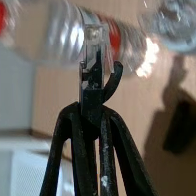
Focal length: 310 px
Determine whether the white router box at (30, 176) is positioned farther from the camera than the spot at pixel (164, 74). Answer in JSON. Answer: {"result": true}
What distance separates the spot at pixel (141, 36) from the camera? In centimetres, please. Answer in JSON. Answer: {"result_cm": 38.5}
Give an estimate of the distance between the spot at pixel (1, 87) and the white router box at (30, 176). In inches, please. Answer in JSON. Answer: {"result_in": 6.1}
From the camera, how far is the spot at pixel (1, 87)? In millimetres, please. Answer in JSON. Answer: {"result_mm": 500}
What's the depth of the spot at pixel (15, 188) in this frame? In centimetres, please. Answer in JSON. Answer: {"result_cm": 51.5}
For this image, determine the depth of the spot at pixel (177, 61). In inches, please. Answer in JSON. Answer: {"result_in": 14.9}
